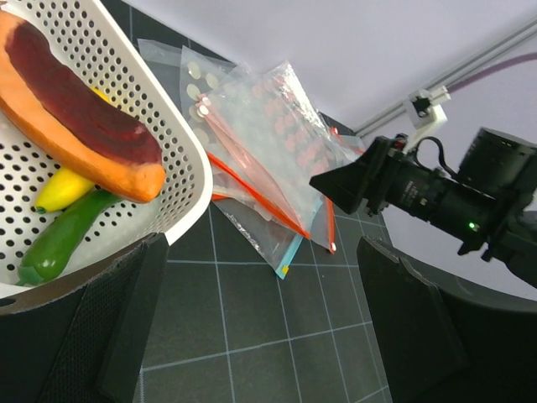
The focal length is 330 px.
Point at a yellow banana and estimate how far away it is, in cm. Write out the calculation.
Position in the image: (65, 186)
Edge pixels: (41, 212), (78, 175)
Size in the image = √((78 − 41)² + (212 − 175)²) = 52 px
Real size ≈ 4.4 cm
Depth = focal length × real size ÷ size in the image = 330 × 4.4 ÷ 52 = 27.9 cm
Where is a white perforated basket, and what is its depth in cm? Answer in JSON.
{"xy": [88, 42], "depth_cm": 35.2}
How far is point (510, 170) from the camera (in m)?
0.317
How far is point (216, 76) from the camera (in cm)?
57.7
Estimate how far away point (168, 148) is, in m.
0.373
